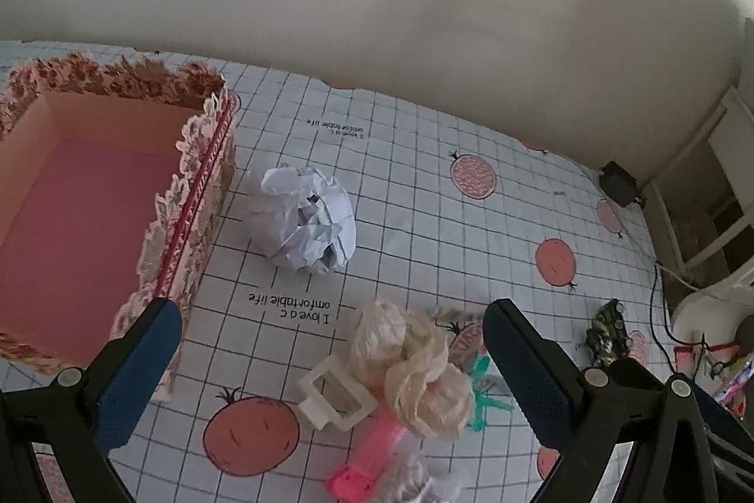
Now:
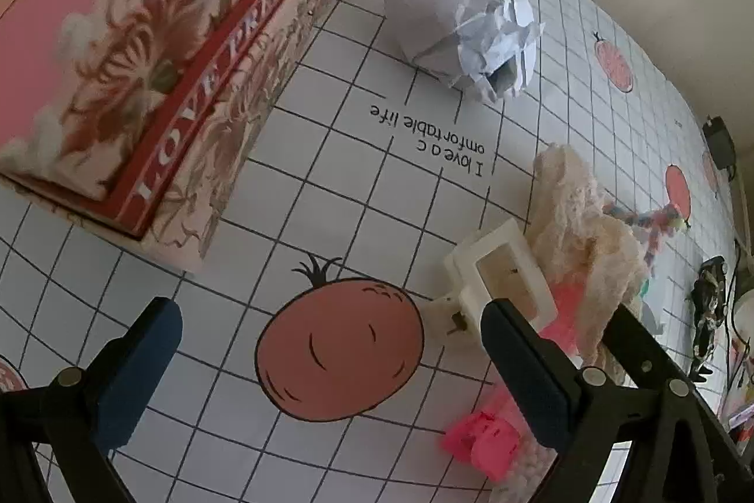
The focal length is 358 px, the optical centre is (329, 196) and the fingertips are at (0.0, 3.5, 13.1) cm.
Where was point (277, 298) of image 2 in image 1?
[210, 412]
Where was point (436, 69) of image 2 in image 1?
[282, 265]
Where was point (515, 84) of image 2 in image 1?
[337, 261]
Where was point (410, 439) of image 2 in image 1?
[304, 485]
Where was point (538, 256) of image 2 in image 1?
[354, 374]
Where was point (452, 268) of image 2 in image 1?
[302, 386]
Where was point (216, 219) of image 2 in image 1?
[173, 374]
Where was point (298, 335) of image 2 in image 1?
[224, 430]
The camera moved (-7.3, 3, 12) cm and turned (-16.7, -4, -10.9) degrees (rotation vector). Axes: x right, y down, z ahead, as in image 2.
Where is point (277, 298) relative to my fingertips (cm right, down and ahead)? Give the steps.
In image 1: (210, 412)
Lens distortion: too large to triangulate
Estimated depth ≈ 14.2 cm
Right of the camera ≈ -2.1 cm
Down from the camera ≈ 4.2 cm
From the fingertips = (right, down, depth) - fingertips = (-2.1, 4.2, 14.2) - (0.0, 3.5, 13.1) = (-2.1, 0.7, 1.1) cm
Between the fingers? maybe
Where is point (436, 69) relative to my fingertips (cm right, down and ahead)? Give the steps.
In image 1: (282, 265)
Lens distortion: small
Corrected for the turn = (282, 265) rotated by (16.7, 4, 10.9) degrees = (305, 153)
Shift in x = 305 - 436 = -131 px
Pixels from centre = 305 - 329 = -24 px
Depth = (focal length · move right - pixels from centre · move ahead) / shift = (358 · (-7.3) - (-24) · 12) / (-131) = (-2613.4 - (-288)) / (-131) = -2325.4 / (-131) = 17.8 cm
Right of the camera ≈ 5.7 cm
Down from the camera ≈ -6.8 cm
From the fingertips = (right, down, depth) - fingertips = (5.7, -6.8, 17.8) - (0.0, 3.5, 13.1) = (5.7, -10.3, 4.7) cm
Between the fingers? no
